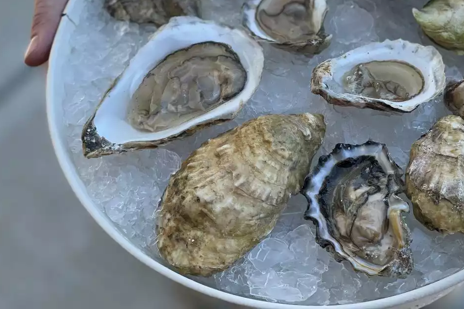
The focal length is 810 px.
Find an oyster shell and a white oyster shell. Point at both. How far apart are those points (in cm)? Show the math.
Oyster shell: at (175, 87), depth ≈ 45.6 cm
White oyster shell: at (155, 50), depth ≈ 45.2 cm
Difference in the image plane ≈ 2.3 cm
Depth difference = 45.6 - 45.2 = 0.4 cm
Straight-line distance = √(difference in the image plane² + depth difference²) = √(2.3² + 0.4²) = 2.3 cm
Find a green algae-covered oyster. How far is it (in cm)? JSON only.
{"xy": [235, 191], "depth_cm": 39.0}
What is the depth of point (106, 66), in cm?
45.8
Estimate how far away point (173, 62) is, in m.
0.46
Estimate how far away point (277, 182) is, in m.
0.40
